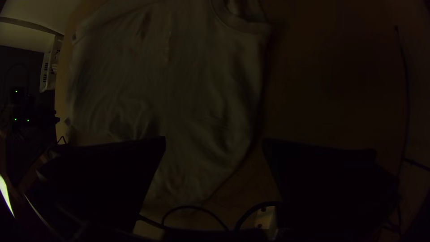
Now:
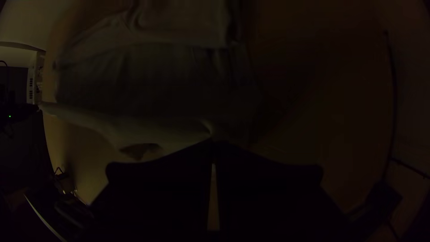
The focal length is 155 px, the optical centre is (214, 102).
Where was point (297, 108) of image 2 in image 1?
[308, 45]
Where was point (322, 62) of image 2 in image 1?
[326, 11]
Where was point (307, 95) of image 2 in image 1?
[317, 35]
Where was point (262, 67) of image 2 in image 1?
[271, 10]
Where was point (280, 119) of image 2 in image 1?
[293, 54]
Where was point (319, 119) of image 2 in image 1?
[332, 58]
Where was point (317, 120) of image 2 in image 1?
[330, 59]
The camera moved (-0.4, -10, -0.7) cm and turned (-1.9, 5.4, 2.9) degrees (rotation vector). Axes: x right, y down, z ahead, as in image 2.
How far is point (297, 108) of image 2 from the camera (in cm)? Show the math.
In image 1: (308, 45)
Lens distortion: too large to triangulate
Depth ≈ 19.0 cm
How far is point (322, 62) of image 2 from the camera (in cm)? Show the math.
In image 1: (326, 11)
Lens distortion: too large to triangulate
Depth ≈ 17.9 cm
